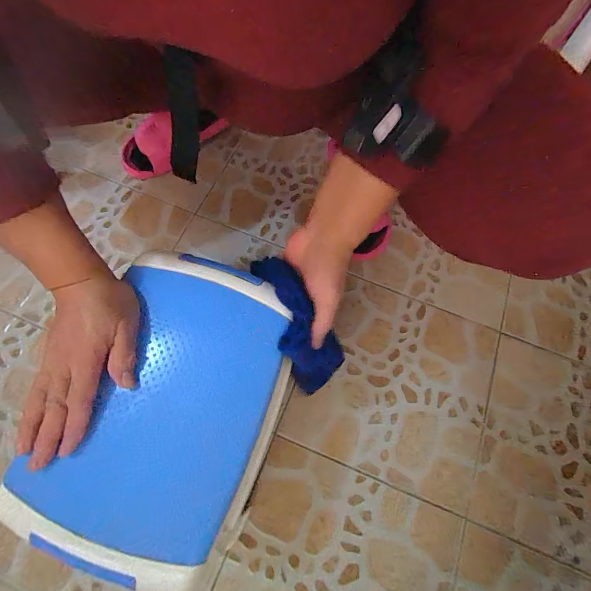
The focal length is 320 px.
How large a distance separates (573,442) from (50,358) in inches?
27.95

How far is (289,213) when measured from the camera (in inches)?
24.45

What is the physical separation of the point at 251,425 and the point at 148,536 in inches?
4.78

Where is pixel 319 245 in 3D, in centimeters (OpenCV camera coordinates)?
(2.5, -5.3, 34.1)

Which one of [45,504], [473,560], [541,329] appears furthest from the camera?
[541,329]

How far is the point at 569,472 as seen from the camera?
0.49 metres

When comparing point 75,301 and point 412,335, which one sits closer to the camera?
point 75,301

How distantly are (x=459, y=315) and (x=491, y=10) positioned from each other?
441 mm

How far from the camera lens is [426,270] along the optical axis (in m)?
0.59

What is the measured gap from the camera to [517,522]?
0.47 m

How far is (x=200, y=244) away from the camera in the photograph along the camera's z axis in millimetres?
598

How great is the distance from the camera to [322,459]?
1.570 ft

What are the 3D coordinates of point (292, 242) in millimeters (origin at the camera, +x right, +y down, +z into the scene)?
(-4, -61, 374)

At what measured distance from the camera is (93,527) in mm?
274

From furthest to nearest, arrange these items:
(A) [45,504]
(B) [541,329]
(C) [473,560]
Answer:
(B) [541,329], (C) [473,560], (A) [45,504]

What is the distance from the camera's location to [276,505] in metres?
0.46

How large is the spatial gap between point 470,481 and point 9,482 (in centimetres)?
55.8

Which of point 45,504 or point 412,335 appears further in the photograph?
point 412,335

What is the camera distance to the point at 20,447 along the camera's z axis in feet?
0.95

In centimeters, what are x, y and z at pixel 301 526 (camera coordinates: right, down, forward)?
(0.8, 32.1, 45.1)

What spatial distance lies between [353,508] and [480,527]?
182mm

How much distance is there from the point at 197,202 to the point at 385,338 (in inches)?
17.34
